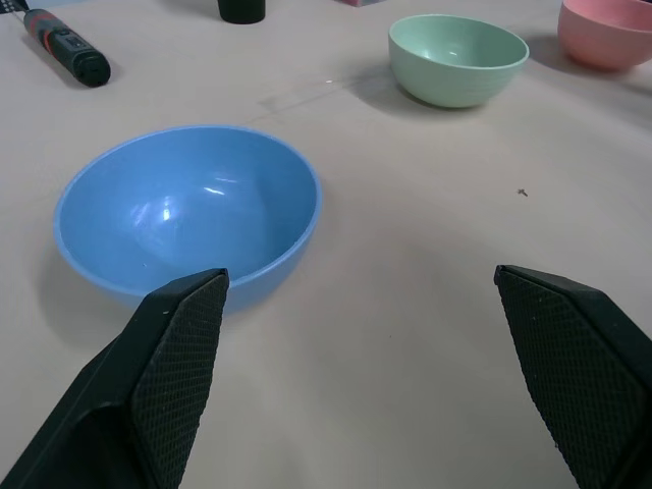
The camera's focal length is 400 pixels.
Operator: Depth check: is the point at <391, 44> in front of the point at <593, 88> from the camera's point of view? True or false?
Robot: true
Operator: Find the blue bowl. Give the pixel, then the depth in inches.
Robot: <187, 208>, 10.6 inches
